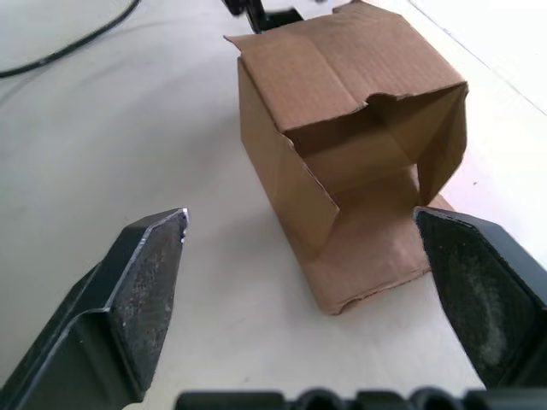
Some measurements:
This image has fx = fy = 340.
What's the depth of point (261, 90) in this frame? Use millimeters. 164 millimeters
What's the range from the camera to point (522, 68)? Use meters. 0.268 meters
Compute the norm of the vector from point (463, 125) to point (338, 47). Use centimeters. 7.6 centimeters
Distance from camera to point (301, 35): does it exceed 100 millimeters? yes
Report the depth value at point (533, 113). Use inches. 9.5 inches
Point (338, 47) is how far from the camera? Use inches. 7.1 inches
